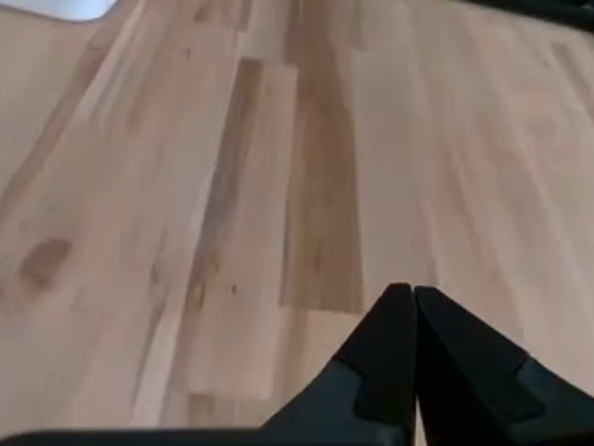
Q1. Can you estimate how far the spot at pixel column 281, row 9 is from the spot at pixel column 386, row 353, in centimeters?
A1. Roughly 48.7 centimeters.

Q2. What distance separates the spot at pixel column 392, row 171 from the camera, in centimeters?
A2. Around 37.6 centimeters.

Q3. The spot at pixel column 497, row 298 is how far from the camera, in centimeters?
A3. 31.2 centimeters or so.

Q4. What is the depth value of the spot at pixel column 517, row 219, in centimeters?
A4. It's roughly 36.6 centimeters from the lens.

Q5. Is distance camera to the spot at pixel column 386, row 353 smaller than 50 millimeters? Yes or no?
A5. No

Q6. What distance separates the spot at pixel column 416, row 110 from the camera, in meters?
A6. Close to 0.437 meters.

